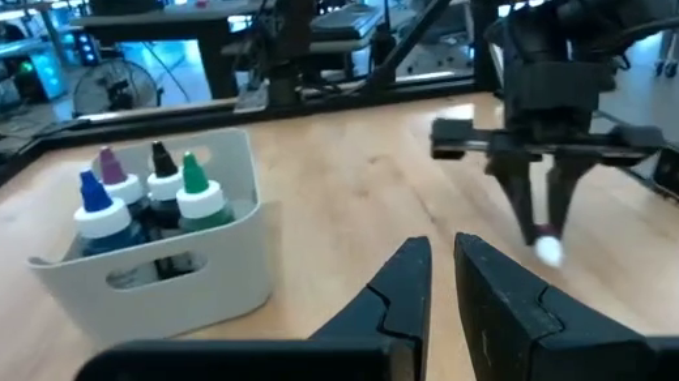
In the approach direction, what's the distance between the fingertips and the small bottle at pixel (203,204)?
About 0.145 meters along the axis.
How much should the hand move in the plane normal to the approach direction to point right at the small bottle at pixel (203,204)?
The alignment correction needed for the small bottle at pixel (203,204) in gripper coordinates is 0.134 meters to the left and 0.054 meters down.
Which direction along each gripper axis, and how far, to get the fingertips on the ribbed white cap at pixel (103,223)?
Move 0.189 meters to the left, 0.061 meters down and 0.130 meters forward.
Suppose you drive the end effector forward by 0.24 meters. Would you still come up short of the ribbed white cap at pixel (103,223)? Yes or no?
no
